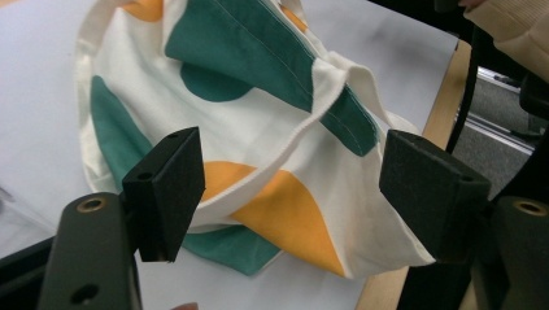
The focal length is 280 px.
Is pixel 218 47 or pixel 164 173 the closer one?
pixel 164 173

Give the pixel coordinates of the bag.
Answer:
[258, 147]

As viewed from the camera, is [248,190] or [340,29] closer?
[248,190]

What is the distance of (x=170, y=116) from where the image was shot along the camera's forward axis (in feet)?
0.690

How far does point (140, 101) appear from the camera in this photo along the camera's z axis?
19.9 centimetres

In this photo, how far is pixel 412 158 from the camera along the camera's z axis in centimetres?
9.1

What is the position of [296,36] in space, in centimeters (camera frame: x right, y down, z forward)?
(1.5, -7.9, 18.7)

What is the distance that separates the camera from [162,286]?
0.195 metres

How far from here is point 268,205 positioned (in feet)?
0.591

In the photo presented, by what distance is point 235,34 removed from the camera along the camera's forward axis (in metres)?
0.223

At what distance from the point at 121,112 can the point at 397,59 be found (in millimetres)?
334

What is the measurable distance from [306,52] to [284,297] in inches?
6.75

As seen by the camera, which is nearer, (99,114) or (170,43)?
(99,114)

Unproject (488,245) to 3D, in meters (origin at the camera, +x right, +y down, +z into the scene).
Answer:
(0.051, 0.022, 0.067)

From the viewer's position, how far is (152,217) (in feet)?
0.243

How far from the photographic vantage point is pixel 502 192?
0.441m

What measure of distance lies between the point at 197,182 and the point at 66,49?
0.323 metres

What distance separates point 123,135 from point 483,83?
154.3cm
